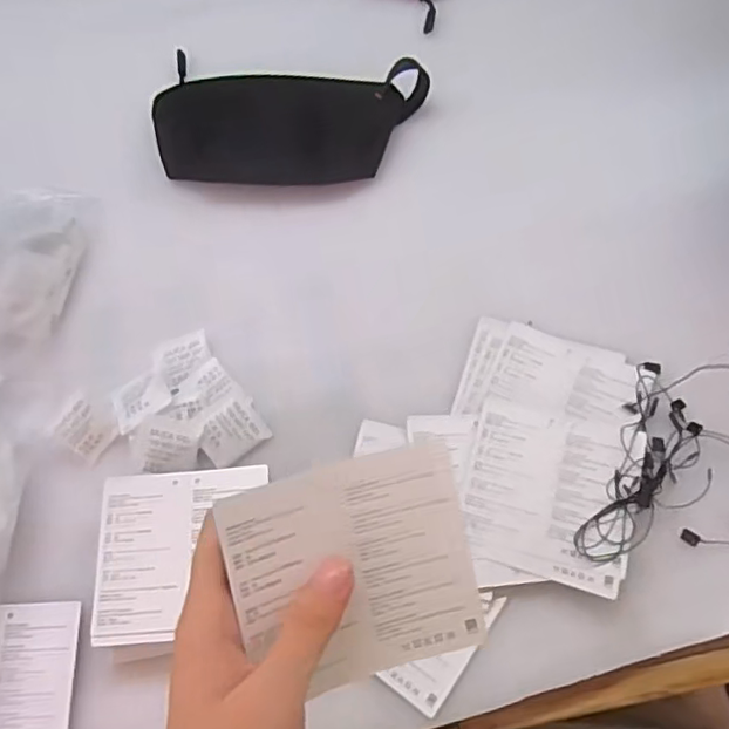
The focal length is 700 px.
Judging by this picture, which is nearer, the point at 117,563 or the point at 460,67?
the point at 117,563

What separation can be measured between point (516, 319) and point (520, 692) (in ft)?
0.77

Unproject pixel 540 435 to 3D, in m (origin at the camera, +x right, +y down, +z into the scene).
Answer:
(0.110, 0.044, 0.436)

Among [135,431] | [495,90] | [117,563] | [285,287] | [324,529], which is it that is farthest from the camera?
[495,90]

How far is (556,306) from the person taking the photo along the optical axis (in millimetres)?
491

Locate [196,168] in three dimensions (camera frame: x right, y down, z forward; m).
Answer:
(-0.129, -0.151, 0.538)

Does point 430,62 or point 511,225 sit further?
point 430,62

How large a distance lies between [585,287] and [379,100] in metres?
0.21

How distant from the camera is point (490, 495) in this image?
0.42 m

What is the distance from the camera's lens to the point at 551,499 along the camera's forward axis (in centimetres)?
41.9

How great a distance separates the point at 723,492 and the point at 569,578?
0.377ft

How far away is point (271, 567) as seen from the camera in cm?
27.2

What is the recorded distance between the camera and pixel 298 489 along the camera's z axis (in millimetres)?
280

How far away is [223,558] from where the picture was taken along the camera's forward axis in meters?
0.26

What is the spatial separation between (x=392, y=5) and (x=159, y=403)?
0.40 meters

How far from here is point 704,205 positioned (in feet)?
1.69

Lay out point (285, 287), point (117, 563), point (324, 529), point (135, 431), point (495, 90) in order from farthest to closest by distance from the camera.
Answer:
point (495, 90) → point (285, 287) → point (135, 431) → point (117, 563) → point (324, 529)

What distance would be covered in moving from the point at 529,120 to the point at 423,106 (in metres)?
0.09

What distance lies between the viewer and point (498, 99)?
57.5 centimetres

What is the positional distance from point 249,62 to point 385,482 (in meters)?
0.44

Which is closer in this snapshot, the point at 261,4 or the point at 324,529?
the point at 324,529

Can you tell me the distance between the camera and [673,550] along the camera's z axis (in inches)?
16.46

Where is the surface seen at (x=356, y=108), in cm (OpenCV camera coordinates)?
(-0.6, -19.5, 53.2)
